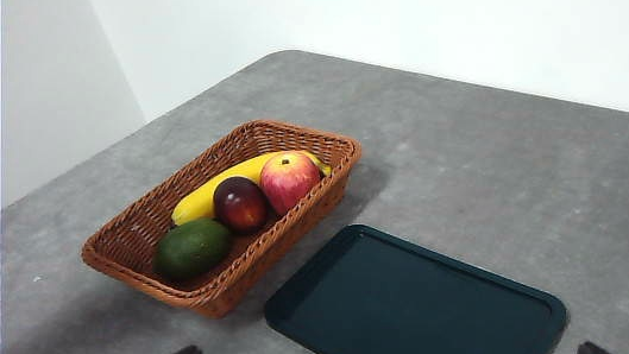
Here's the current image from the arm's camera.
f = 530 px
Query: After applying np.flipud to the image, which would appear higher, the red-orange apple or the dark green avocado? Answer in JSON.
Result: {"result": "the dark green avocado"}
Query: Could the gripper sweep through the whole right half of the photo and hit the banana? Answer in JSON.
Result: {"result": "no"}
